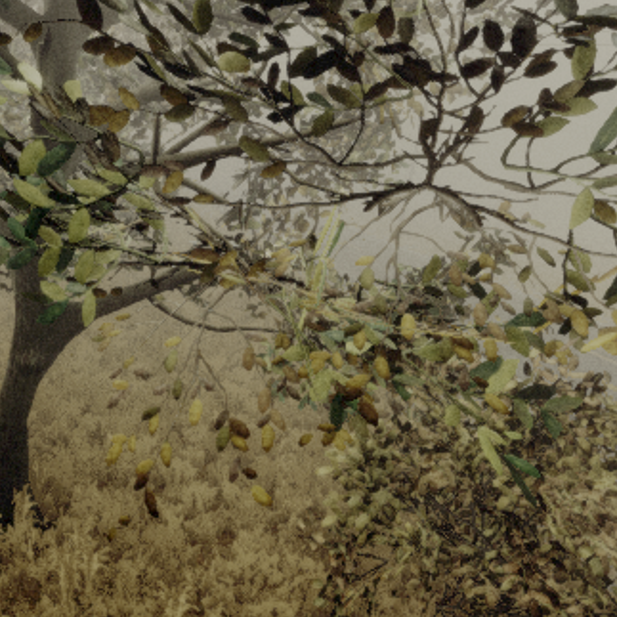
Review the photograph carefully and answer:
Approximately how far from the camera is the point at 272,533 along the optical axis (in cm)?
791

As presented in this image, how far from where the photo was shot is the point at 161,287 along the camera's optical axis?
22.4 feet

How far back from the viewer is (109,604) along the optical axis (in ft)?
19.0

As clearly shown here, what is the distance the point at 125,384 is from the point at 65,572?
3.56 meters

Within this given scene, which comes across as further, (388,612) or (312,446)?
(312,446)

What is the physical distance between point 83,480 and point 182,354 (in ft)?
16.9

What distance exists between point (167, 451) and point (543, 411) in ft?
5.76

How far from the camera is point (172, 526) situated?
6.78 m

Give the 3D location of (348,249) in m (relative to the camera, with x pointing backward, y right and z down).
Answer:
(-29.29, 1.63, -2.74)

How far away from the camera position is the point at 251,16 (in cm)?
252

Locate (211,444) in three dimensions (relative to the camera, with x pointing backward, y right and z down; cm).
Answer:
(-913, -153, 206)

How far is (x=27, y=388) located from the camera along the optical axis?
6.28 meters

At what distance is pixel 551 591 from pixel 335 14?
13.8ft

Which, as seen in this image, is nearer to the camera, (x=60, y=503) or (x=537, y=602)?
(x=537, y=602)

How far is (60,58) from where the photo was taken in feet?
18.8

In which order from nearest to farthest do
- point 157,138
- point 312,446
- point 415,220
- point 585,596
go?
point 157,138
point 585,596
point 312,446
point 415,220

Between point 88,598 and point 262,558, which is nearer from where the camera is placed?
point 88,598

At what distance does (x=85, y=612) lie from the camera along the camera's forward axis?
5.58 meters

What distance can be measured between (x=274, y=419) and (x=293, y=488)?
6374mm

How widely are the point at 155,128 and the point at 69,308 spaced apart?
2.82 m

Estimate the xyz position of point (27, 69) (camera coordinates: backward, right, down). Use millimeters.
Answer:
(-2359, -1158, -980)

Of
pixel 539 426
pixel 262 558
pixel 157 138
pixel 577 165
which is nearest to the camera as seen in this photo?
pixel 157 138
